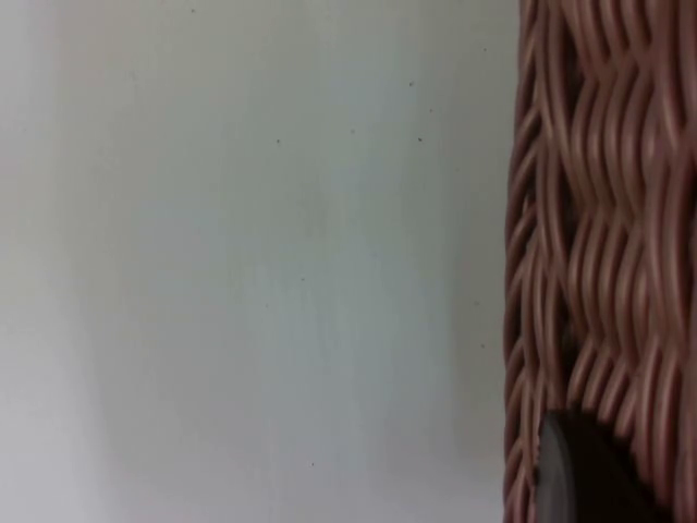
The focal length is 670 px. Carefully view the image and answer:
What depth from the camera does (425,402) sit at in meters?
0.275

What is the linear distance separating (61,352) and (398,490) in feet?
0.464

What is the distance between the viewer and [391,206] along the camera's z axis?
259 millimetres

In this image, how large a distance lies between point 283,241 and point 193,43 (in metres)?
0.073

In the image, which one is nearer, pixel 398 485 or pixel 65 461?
pixel 65 461

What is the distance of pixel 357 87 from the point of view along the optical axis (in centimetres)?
24.7

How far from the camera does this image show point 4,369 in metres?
0.209

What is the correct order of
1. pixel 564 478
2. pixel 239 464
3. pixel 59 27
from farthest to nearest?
pixel 239 464 → pixel 59 27 → pixel 564 478

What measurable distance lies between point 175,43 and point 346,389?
0.453 ft

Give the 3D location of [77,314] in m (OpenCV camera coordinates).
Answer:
(-0.088, 0.013, 0.216)

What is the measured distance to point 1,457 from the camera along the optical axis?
21.2 centimetres

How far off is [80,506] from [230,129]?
5.35 inches

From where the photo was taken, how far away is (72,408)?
219 millimetres

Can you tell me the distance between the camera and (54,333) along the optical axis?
0.702 ft

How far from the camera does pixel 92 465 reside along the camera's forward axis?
0.224 m

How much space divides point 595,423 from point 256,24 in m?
0.169

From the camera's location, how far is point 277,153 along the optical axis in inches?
9.34

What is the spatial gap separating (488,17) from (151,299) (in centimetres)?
16.9

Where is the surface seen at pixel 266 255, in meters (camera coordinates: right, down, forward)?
(-0.031, -0.007, 0.240)

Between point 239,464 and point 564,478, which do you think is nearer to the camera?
point 564,478

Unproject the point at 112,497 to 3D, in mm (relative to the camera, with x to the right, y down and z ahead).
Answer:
(-81, 76, 228)

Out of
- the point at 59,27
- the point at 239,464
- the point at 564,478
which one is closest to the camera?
the point at 564,478
